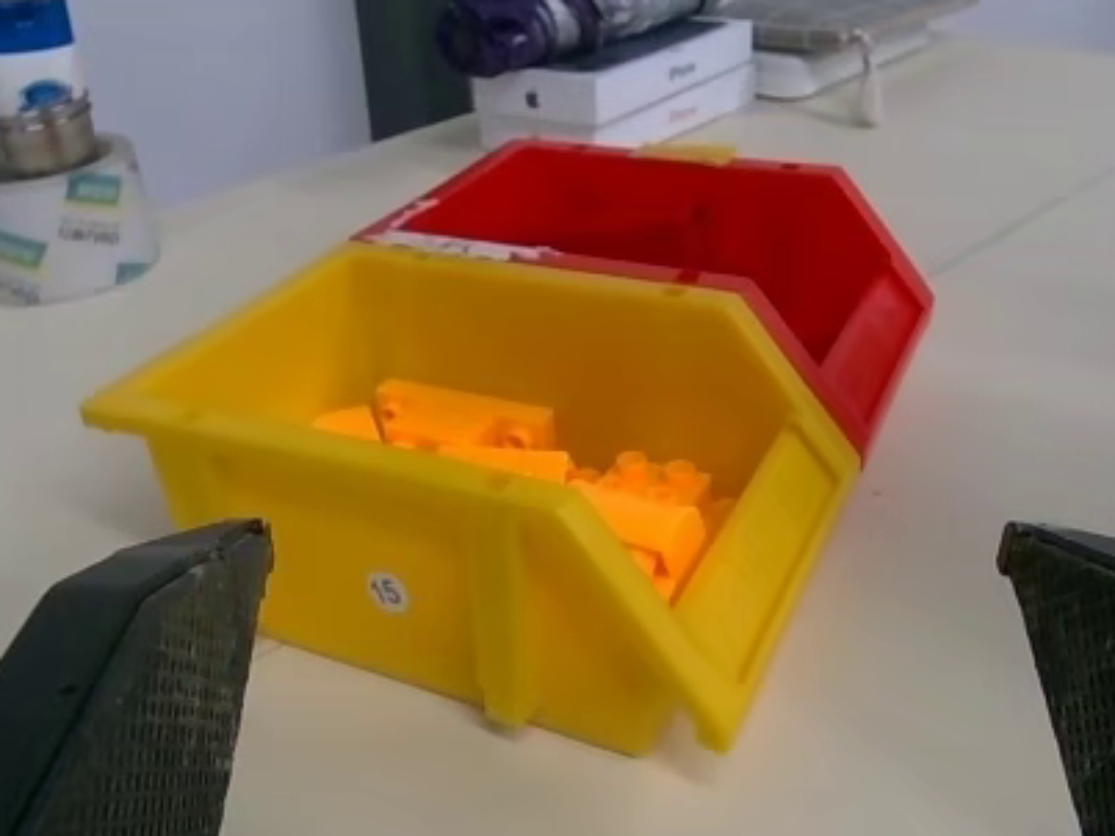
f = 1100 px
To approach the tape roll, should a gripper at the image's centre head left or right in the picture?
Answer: Left.
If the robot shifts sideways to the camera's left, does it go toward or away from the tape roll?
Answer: Toward.
